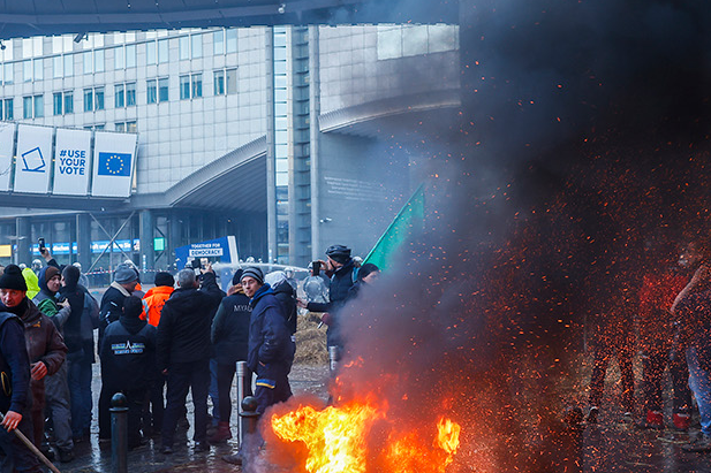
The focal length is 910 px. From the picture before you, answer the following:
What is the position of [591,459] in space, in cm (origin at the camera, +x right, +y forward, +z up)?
(228, 877, -217)

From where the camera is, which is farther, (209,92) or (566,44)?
(209,92)

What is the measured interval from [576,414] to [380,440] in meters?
1.71

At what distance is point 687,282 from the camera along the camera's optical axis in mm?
8716

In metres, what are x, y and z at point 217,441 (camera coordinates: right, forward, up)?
(-1.58, 10.23, -2.34)

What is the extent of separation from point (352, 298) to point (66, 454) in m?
3.35

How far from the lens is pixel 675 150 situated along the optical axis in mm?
6519

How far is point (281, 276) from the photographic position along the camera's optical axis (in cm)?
1183

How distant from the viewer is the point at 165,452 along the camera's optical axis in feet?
32.5

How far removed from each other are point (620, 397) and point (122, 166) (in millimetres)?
34200

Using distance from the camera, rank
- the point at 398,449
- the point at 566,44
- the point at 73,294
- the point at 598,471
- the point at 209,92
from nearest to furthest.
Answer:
the point at 398,449
the point at 566,44
the point at 598,471
the point at 73,294
the point at 209,92

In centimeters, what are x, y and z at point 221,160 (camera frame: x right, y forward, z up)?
(-585, 3962, 329)

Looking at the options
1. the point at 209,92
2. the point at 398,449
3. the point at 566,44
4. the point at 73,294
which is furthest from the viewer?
the point at 209,92

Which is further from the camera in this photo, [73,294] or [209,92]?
[209,92]

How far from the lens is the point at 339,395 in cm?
573

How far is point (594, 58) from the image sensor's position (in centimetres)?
620

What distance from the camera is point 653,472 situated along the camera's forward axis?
814cm

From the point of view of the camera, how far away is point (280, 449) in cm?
532

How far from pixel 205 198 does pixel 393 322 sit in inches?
1476

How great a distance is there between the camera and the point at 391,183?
11.3 meters

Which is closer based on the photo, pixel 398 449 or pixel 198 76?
pixel 398 449

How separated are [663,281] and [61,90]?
46.7m

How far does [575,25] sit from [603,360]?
3.84 metres
